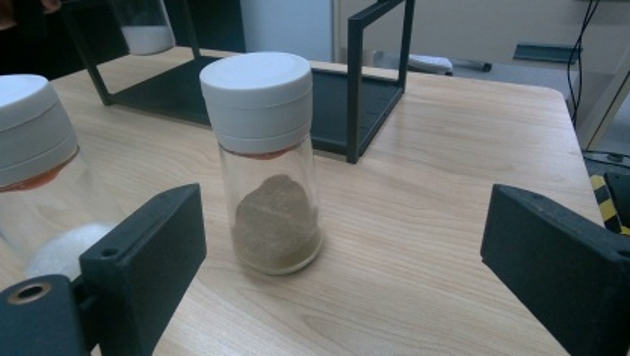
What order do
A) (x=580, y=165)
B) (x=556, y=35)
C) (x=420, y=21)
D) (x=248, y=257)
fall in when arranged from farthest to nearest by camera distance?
(x=420, y=21) > (x=556, y=35) > (x=580, y=165) > (x=248, y=257)

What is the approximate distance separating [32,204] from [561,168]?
40.8 cm

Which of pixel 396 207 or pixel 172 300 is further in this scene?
pixel 396 207

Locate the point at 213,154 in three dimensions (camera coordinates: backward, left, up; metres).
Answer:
(-0.362, 0.112, 0.026)

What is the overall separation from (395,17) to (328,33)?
34.7 centimetres

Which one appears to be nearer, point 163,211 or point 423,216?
point 163,211

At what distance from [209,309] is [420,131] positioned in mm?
285

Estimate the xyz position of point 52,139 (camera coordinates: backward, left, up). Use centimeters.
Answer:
(-15.4, 12.5, 1.8)

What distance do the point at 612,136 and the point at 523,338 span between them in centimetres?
177.3

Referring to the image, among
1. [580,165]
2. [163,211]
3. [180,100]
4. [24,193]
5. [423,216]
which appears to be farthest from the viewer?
[180,100]

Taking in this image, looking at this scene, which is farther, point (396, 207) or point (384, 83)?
point (384, 83)

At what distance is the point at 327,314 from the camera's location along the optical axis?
0.652 feet

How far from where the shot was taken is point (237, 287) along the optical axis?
219 millimetres

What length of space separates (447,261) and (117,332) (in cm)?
21.5

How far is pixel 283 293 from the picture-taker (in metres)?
0.21

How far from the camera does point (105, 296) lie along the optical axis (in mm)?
61

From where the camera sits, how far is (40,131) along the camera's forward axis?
15.0cm

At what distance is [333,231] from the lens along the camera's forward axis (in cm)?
25.7

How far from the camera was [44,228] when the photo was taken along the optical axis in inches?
6.41

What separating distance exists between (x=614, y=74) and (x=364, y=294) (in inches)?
60.12

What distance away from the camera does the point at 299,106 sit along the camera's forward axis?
0.16 metres

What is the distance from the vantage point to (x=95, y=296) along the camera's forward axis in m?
0.06

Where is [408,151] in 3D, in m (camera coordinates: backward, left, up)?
(-0.342, -0.097, 0.027)
